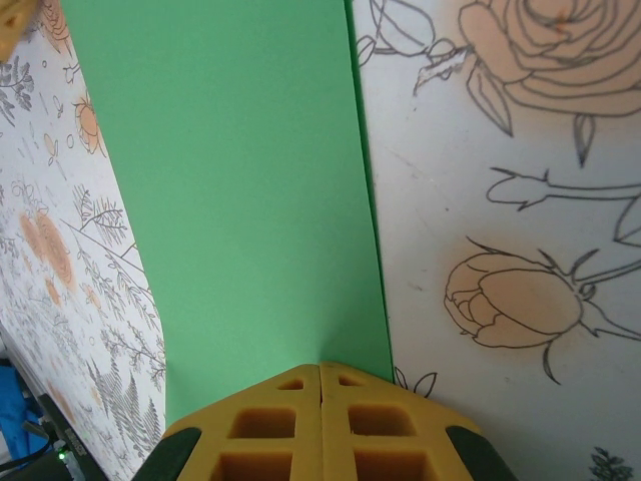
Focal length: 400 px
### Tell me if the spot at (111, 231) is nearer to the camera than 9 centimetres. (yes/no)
no

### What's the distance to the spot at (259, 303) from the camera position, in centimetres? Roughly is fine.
Depth: 10 centimetres.

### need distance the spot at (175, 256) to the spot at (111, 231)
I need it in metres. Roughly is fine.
Straight line: 0.05 metres.

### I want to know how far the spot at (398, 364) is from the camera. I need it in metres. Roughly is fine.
The camera is 0.08 metres from the spot at (398, 364).

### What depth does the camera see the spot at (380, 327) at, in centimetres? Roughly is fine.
Maybe 8 centimetres.

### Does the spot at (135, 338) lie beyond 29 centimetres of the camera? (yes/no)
no

